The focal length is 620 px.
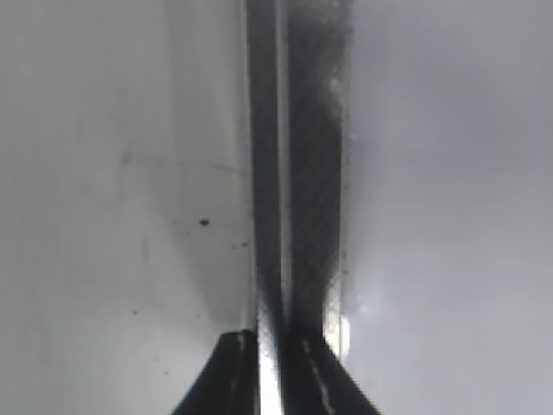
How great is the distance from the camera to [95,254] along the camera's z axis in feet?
0.361

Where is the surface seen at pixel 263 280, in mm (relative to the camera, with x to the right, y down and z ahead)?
(-2, 14, 118)

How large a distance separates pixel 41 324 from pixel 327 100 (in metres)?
0.066

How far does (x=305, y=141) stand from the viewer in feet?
0.361

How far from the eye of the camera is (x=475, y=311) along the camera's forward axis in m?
0.128

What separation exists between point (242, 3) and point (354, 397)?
0.208ft

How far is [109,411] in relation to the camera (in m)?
0.117

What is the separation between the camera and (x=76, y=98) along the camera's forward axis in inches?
3.91

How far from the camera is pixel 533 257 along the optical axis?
0.125m

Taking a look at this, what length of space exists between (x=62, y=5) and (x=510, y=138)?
0.079 meters

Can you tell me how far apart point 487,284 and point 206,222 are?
57 mm

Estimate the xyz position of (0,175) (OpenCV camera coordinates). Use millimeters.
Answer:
(-44, -5, 98)

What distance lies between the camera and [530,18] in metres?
0.107

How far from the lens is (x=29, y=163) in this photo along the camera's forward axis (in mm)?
100

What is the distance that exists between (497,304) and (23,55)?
99 millimetres

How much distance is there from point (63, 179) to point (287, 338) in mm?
48

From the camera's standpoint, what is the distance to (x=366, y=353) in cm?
12.7

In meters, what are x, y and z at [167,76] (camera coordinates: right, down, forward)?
(-0.018, -0.022, 0.102)

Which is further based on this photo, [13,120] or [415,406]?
[415,406]
